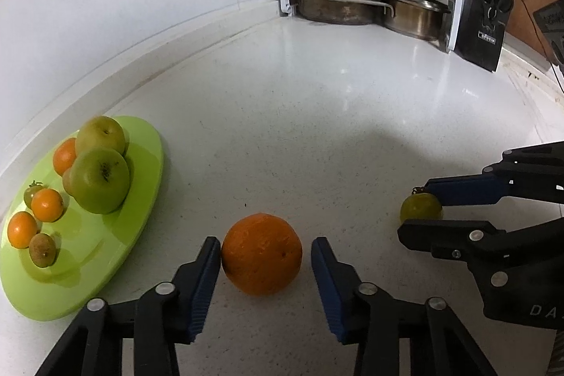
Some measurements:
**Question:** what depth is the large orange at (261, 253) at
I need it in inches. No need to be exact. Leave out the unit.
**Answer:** 4

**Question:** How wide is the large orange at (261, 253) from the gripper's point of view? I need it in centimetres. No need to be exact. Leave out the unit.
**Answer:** 4

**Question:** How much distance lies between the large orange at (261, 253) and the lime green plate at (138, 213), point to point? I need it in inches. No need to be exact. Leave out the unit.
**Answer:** 4

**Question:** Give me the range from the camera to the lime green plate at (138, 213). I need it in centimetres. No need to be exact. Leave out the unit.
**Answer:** 15

